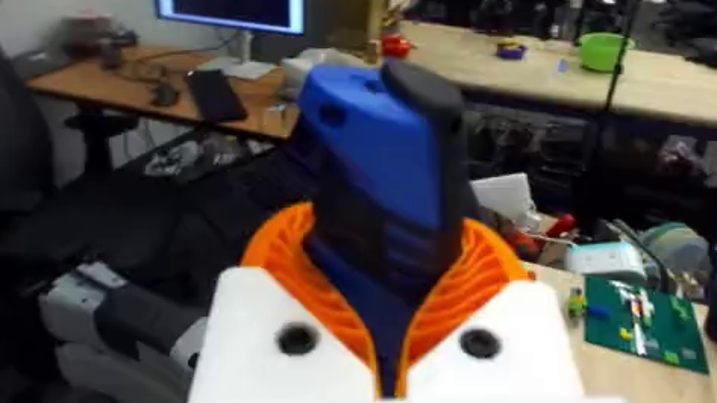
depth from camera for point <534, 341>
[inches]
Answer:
Roughly 5.6 inches.
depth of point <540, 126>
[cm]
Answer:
The camera is 327.7 centimetres from point <540, 126>.
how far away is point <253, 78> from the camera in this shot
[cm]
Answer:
Its depth is about 204.3 centimetres.
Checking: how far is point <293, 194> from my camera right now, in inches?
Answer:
Around 43.3 inches.
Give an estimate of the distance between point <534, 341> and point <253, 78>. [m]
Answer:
2.009 metres or so.
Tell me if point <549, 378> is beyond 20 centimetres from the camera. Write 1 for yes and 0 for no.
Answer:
0
